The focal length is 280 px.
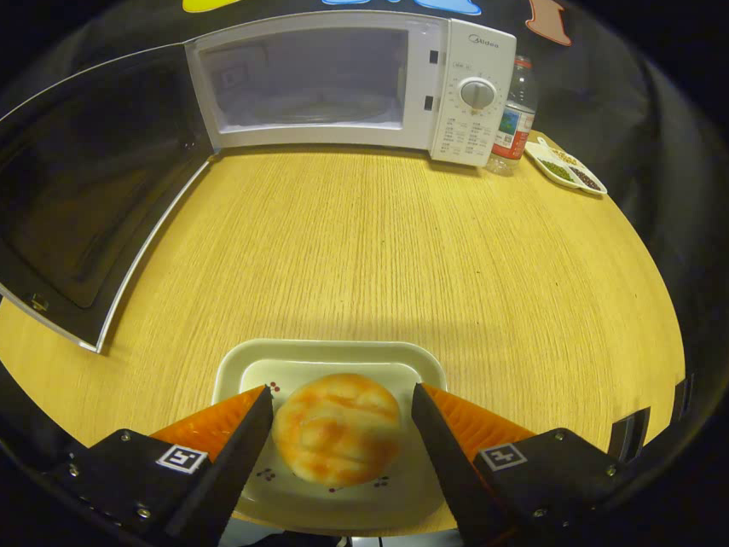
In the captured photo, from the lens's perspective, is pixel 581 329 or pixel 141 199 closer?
pixel 581 329

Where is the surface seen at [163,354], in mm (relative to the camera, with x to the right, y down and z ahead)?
(-170, 78, 183)

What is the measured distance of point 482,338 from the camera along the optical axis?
0.197m

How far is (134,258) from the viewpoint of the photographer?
226 mm

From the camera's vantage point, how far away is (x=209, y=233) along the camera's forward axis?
0.265m

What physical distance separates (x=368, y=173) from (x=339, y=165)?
4.1cm

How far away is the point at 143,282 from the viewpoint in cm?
22.6

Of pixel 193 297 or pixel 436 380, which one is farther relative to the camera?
pixel 193 297

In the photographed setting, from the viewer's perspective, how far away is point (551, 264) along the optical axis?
0.787ft

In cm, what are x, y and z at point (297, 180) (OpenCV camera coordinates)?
(-7.8, -12.8, 30.9)

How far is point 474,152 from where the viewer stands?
0.299 m

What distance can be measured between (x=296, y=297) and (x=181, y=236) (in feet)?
0.567

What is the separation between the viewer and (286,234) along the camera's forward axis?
259 mm

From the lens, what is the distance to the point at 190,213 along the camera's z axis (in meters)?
0.287

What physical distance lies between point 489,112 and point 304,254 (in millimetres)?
276

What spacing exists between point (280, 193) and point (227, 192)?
77 mm

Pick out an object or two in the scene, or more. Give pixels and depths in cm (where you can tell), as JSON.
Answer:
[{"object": "white square plate", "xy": [329, 355], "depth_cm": 17.9}, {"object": "small white divided dish", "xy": [567, 168], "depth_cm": 36.7}, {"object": "plastic water bottle", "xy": [516, 113]}, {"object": "white microwave", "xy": [465, 93], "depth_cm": 22.6}, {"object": "round golden bun", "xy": [337, 430]}]

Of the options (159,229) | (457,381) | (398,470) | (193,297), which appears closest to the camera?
(398,470)
